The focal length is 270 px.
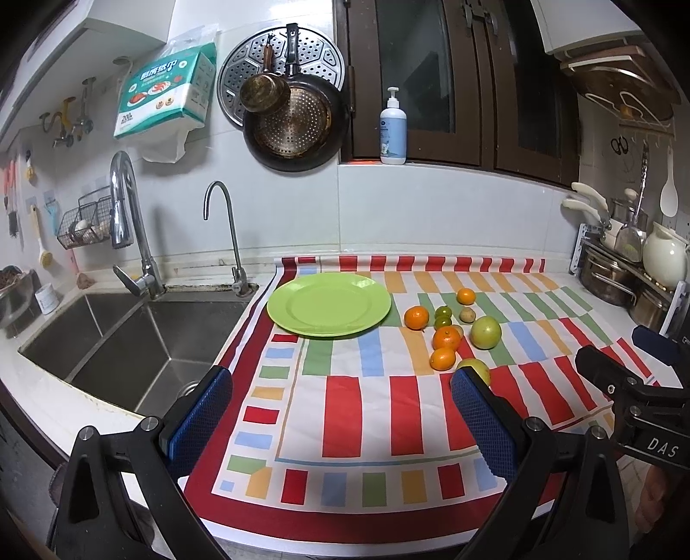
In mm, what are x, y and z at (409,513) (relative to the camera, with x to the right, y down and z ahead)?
(60, 197, 169)

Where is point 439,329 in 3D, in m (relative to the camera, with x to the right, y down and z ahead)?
(0.141, 0.054, 0.365)

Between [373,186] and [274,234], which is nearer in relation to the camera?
[373,186]

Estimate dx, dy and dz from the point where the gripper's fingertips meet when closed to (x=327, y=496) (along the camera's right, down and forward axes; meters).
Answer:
(-0.013, 0.153, 0.060)

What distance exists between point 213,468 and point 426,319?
1.190 feet

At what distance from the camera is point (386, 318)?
1.464ft

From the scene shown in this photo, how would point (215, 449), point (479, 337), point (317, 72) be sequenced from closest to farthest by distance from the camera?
point (215, 449) < point (479, 337) < point (317, 72)

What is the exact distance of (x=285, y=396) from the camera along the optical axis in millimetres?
304

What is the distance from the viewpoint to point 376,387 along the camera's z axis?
314 mm

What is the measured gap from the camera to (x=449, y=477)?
0.197 metres

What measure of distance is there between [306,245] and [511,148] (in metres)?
0.622

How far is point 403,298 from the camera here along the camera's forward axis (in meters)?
0.512

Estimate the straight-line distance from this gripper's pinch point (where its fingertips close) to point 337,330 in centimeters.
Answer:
27.2

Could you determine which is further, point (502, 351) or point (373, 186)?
point (373, 186)

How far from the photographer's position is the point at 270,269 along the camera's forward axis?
638 mm

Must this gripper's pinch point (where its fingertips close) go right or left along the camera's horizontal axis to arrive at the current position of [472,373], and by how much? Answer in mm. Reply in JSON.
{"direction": "right", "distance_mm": 55}

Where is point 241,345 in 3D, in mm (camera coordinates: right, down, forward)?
(-157, 83, 388)

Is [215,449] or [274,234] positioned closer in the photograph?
[215,449]

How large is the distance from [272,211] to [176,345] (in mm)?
452

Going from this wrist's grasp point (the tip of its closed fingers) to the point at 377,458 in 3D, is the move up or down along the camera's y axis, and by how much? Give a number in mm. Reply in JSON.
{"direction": "down", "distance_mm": 132}

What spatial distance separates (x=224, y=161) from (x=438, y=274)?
0.578 meters

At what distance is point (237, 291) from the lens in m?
0.545

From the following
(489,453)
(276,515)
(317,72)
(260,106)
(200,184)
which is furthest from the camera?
(200,184)

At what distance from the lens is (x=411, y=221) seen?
59.1cm

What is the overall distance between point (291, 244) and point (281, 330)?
272 millimetres

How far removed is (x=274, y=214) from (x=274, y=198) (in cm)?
3.9

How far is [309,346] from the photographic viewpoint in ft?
1.260
